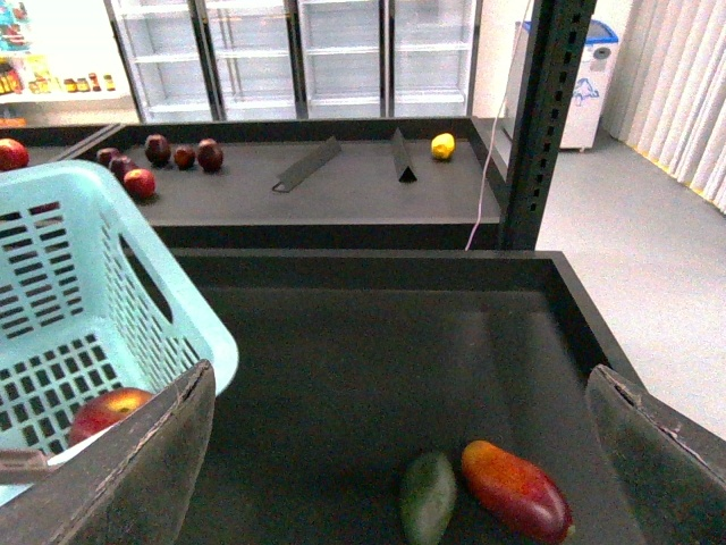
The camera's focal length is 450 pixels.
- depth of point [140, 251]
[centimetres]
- Approximately 35.7 centimetres.
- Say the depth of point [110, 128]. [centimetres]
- Roughly 147.6 centimetres.
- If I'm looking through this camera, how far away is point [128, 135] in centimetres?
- About 148.6 centimetres from the camera.
